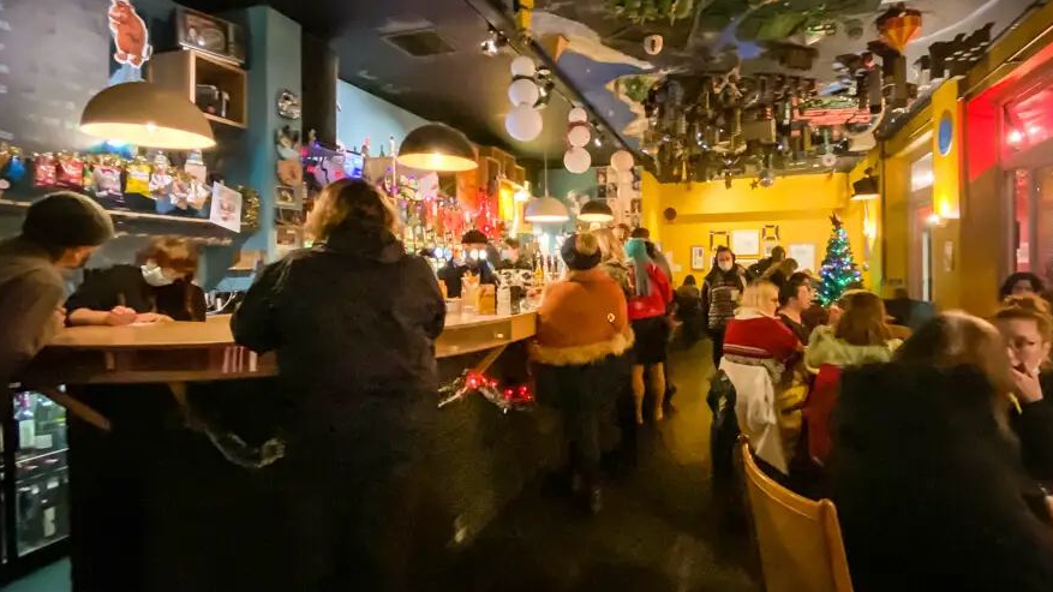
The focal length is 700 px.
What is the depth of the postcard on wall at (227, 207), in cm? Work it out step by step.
Endpoints: (223, 183), (223, 228)
True size: about 30.6 cm
Apparent size = 228 - 183 = 45 px
Depth = focal length * true size / apparent size = 700 * 30.6 / 45 = 476.0 cm
